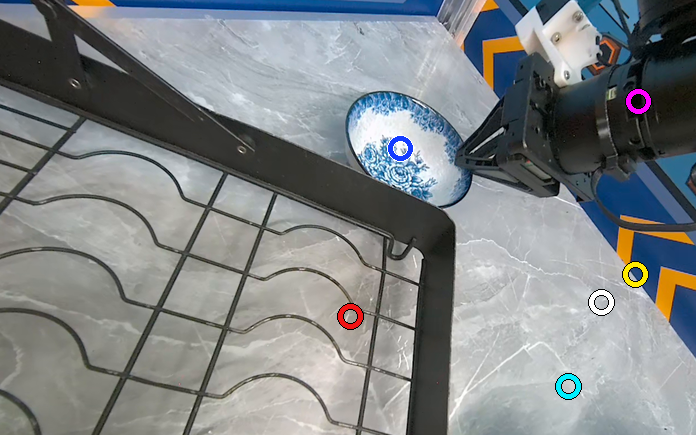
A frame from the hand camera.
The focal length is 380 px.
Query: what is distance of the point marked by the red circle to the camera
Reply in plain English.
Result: The point marked by the red circle appears at a camera distance of 27.9 centimetres.
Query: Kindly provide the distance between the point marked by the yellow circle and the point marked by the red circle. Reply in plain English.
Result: Taking depth into account, the point marked by the yellow circle and the point marked by the red circle are 45.2 centimetres apart.
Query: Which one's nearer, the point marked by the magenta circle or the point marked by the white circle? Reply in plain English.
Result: Between the point marked by the magenta circle and the point marked by the white circle, the one more in the foreground is the point marked by the magenta circle.
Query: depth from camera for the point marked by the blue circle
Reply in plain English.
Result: The depth of the point marked by the blue circle is 36.7 centimetres.
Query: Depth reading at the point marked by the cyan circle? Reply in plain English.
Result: From where the picture was taken, the point marked by the cyan circle is about 30.3 centimetres away.
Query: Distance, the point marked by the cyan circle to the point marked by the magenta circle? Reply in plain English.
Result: Taking depth into account, the point marked by the cyan circle and the point marked by the magenta circle are 23.6 centimetres apart.
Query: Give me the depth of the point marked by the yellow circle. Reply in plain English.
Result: The point marked by the yellow circle is at a depth of 47.2 centimetres.
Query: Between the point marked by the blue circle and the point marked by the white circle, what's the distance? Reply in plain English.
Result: Going straight from the point marked by the blue circle to the point marked by the white circle covers 27.3 centimetres.
